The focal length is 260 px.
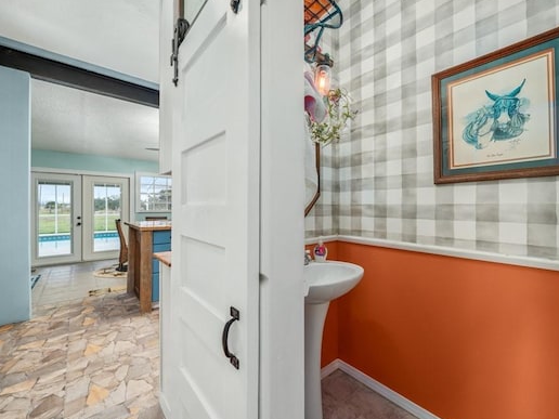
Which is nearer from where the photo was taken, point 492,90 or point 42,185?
point 492,90

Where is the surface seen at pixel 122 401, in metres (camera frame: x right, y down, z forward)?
(-0.96, 1.19, 1.68)

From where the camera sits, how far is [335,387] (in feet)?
5.71

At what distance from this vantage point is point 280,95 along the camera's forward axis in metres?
0.61

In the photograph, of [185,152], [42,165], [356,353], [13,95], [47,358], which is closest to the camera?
[185,152]

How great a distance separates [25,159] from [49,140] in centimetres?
317

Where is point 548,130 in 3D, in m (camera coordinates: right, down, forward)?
(1.16, -0.34, 1.02)

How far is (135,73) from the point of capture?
3004mm

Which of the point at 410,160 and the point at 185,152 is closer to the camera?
the point at 185,152

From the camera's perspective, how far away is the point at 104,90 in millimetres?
3003

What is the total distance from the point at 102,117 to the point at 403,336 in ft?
15.6

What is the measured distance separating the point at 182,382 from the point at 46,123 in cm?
510

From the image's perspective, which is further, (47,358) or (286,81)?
(47,358)

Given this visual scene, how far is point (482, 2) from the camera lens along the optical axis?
3.92 ft

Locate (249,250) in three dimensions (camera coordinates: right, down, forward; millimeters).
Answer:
(-64, 93, 594)

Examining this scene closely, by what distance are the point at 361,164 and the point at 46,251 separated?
718 centimetres

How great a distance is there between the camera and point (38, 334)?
99.9 inches

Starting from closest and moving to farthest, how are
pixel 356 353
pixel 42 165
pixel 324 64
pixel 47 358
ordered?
pixel 324 64
pixel 356 353
pixel 47 358
pixel 42 165

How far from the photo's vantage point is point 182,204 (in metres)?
1.05

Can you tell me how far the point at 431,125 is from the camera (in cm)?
140

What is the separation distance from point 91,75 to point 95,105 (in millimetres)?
800

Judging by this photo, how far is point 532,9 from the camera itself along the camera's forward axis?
3.46 ft

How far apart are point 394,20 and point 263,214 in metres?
1.71
